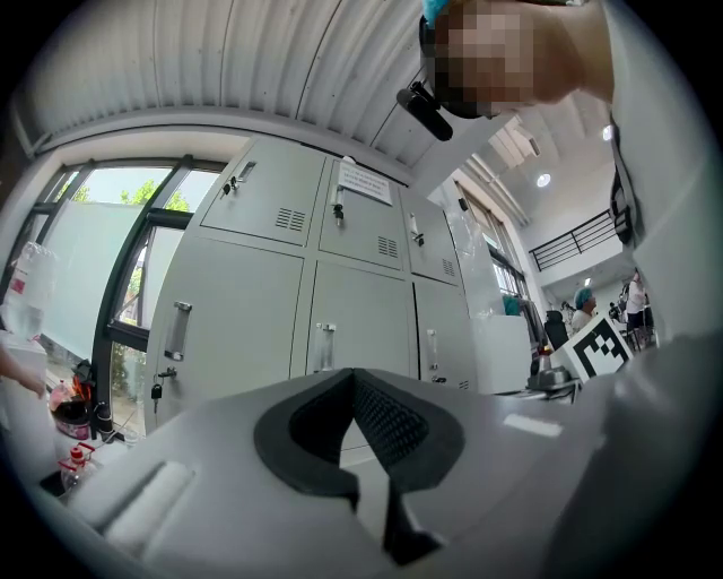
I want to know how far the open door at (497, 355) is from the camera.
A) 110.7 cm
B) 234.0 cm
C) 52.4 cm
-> C)
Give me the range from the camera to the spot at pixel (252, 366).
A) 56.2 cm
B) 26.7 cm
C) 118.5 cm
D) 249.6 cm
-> B)
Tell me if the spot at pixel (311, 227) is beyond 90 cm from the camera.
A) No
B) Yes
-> A)
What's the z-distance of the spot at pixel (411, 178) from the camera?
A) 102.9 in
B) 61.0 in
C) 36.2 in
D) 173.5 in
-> B)
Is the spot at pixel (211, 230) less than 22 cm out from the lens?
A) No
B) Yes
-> A)
